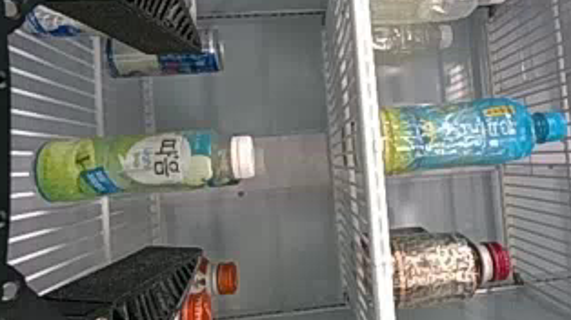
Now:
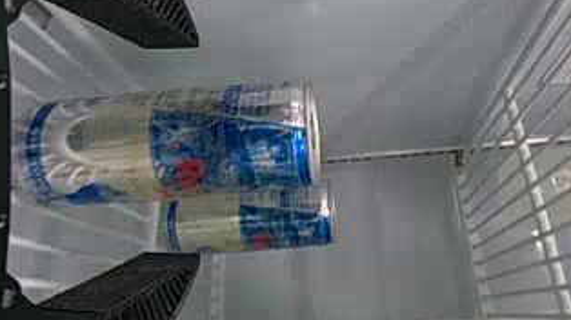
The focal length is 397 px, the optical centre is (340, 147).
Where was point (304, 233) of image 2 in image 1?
[199, 63]
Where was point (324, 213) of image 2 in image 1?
[211, 51]
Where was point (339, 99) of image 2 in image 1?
out of view
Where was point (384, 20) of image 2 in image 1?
out of view
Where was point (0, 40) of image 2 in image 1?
on the gripper
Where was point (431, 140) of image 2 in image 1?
[301, 4]
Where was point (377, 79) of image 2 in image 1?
out of view
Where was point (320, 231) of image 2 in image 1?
[209, 62]
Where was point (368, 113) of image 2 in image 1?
out of view
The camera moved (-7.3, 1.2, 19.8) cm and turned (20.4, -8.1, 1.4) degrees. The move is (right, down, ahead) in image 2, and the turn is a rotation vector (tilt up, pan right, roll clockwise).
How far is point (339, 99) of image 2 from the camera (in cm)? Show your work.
Same point in image 1: out of view, so can't triangulate
Estimated depth: about 33.4 cm
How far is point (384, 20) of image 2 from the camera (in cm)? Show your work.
Same point in image 1: out of view, so can't triangulate
Estimated depth: about 24.7 cm
